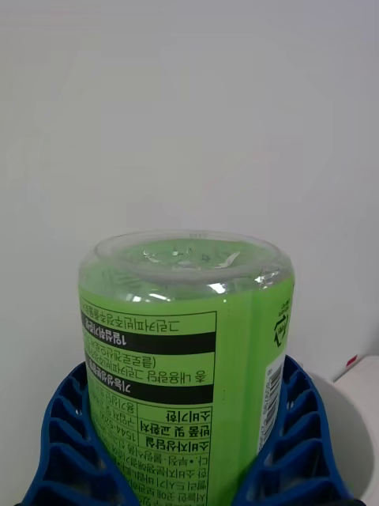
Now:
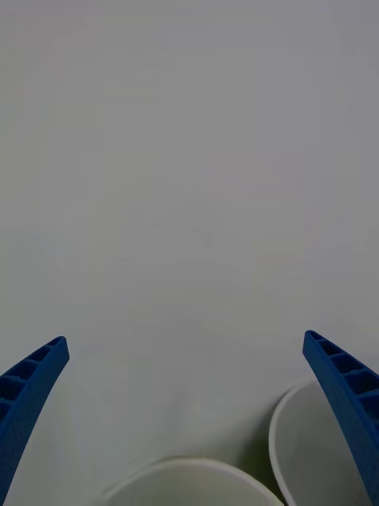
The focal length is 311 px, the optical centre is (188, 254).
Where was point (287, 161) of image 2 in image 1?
[218, 199]
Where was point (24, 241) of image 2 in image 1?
out of view
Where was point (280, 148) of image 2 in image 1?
[212, 189]
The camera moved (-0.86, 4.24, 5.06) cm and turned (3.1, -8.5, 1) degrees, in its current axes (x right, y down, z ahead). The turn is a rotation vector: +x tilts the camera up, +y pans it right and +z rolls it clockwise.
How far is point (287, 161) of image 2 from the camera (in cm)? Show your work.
Same point in image 1: (218, 199)
Lens distortion: small
With the camera's turn undone = (218, 199) rotated by (-3.1, 8.5, -1) degrees = (264, 214)
Parallax in y = 214 - 161 = 53 px
Pixels from centre = 214 - 254 = -40 px
Depth = (focal length * move down - pixels from centre * move ahead) / parallax = (311 * 4.24 - (-40) * 5.06) / 53 = (1318.64 - (-202.4)) / 53 = 1521.04 / 53 = 28.7 cm
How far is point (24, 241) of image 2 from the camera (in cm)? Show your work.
Same point in image 1: out of view, so can't triangulate
Depth: about 20.4 cm
